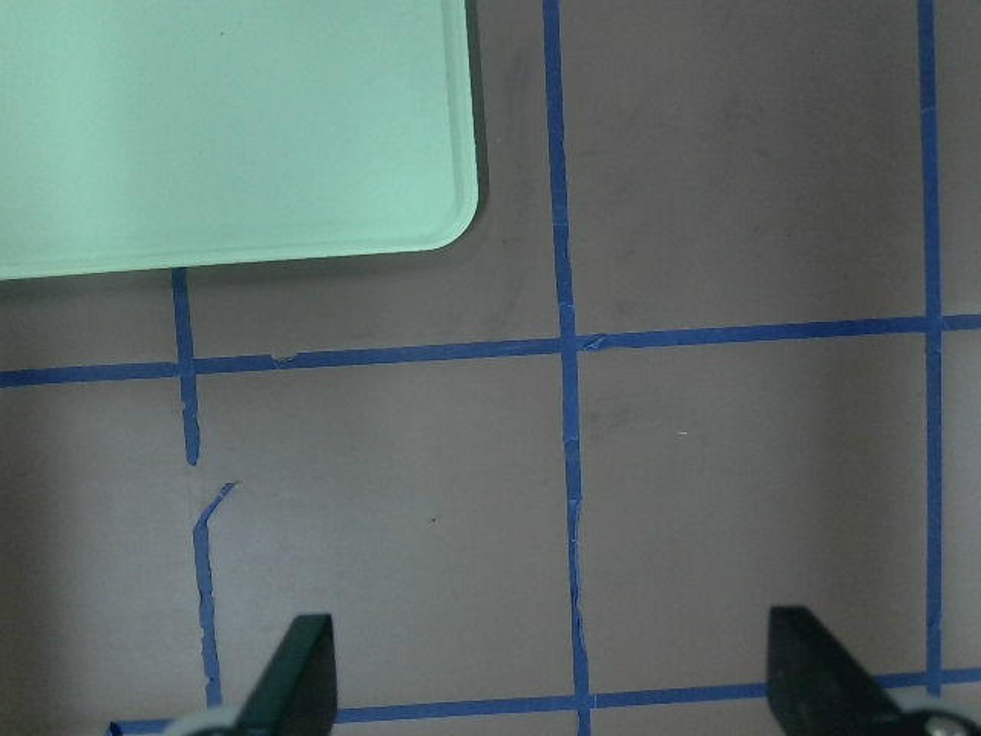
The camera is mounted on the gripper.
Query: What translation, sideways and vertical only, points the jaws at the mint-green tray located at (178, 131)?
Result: 8.2 in left and 6.9 in up to line up with the mint-green tray.
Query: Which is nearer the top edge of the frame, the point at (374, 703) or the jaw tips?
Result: The jaw tips are nearer the top of the frame than the point at (374, 703).
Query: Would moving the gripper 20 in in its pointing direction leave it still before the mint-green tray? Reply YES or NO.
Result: NO
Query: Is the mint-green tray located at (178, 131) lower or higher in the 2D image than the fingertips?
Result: In the 2D image, the mint-green tray located at (178, 131) appears higher than the fingertips.
